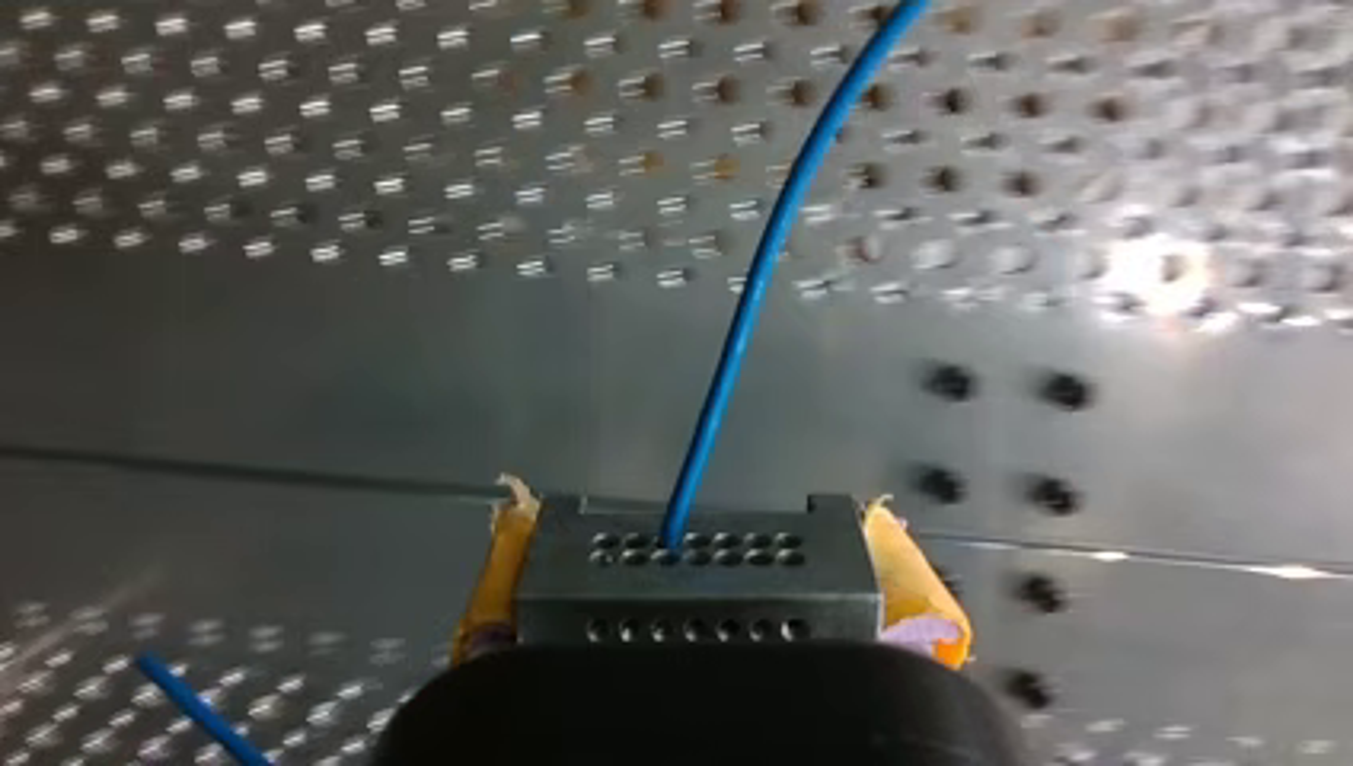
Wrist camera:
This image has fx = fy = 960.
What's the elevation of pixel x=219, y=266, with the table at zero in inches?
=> 0.0
